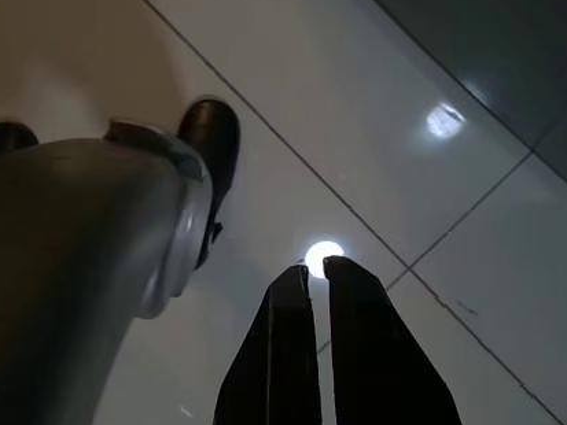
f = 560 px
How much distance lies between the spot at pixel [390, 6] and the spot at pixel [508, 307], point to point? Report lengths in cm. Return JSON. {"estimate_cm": 38.7}
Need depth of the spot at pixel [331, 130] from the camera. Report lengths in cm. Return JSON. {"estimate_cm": 63.3}
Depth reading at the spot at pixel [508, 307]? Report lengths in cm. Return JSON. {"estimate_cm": 69.0}
